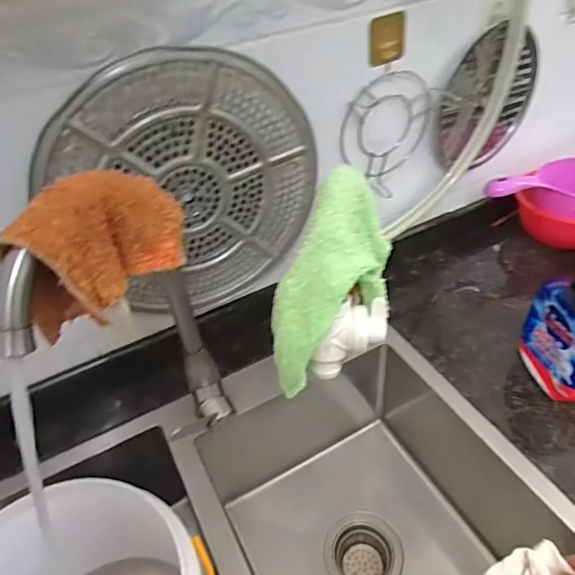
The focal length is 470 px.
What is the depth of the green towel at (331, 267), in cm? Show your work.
Edge pixels: (372, 195), (285, 395)
Physical size ≈ 21.5 cm
Apparent size = √((372 - 285)² + (395 - 195)²) = 218 px
Distance = focal length · physical size / apparent size = 470 · 21.5 / 218 = 46.4 cm
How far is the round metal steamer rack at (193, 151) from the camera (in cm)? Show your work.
Edge pixels: (80, 86), (298, 238)
Physical size ≈ 32.8 cm
Apparent size = √((298 - 80)² + (238 - 86)²) = 266 px
Distance = focal length · physical size / apparent size = 470 · 32.8 / 266 = 58.0 cm
